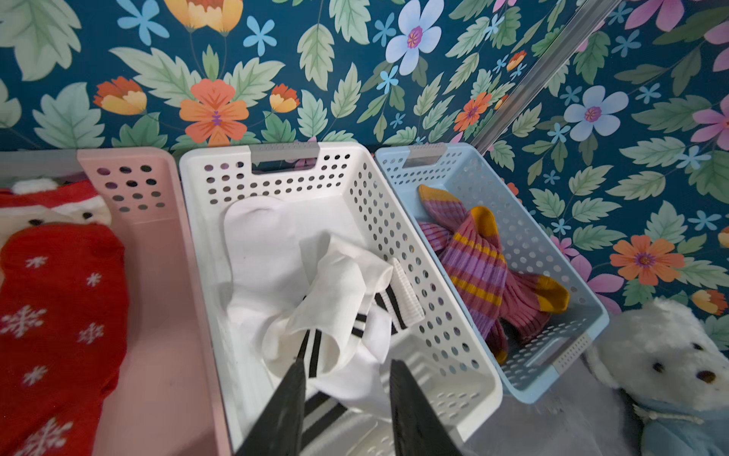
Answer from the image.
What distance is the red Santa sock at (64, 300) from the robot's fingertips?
25.6 cm.

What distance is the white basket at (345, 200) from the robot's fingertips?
29.5 cm.

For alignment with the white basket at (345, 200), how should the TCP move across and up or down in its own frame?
Left: 1.0 cm; down: 4.6 cm.

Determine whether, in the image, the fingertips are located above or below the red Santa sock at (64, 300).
Below.

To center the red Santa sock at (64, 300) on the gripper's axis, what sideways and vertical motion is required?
Left: 23.1 cm; down: 5.1 cm.

